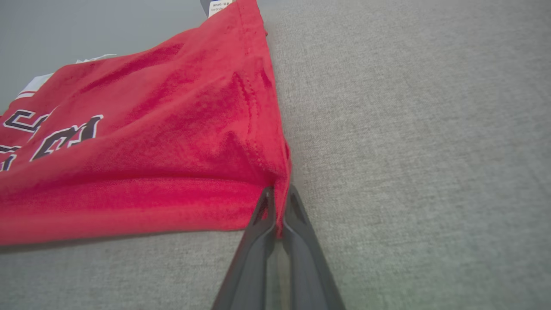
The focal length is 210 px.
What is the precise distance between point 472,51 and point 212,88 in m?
0.161

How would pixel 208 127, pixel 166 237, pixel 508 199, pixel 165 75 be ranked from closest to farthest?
1. pixel 508 199
2. pixel 166 237
3. pixel 208 127
4. pixel 165 75

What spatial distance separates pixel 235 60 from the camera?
0.161m

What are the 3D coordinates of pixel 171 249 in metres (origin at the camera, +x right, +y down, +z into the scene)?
(-0.048, 0.036, 0.098)

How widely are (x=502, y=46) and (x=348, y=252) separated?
16.0 centimetres

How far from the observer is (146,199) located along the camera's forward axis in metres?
0.111

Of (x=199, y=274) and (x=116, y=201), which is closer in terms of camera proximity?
(x=199, y=274)

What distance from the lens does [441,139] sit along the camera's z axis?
3.78 inches

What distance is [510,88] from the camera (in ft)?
0.336

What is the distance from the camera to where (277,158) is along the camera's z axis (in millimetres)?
101

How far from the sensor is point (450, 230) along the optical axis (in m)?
0.077

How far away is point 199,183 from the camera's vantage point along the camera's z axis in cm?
11.0

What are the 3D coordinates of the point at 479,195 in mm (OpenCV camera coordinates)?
(81, 10, 80)

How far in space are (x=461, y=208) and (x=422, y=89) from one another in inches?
2.74

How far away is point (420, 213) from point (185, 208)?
0.341 feet

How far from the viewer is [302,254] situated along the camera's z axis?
0.212 feet

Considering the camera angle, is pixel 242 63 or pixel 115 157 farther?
pixel 242 63

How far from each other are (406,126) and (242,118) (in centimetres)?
8.7

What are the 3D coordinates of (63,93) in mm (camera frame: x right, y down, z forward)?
(-203, -75, 196)

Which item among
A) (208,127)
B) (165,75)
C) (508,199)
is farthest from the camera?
(165,75)

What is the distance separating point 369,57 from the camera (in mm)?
141

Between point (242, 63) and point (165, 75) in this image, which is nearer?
point (242, 63)

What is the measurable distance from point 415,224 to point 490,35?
0.148 meters
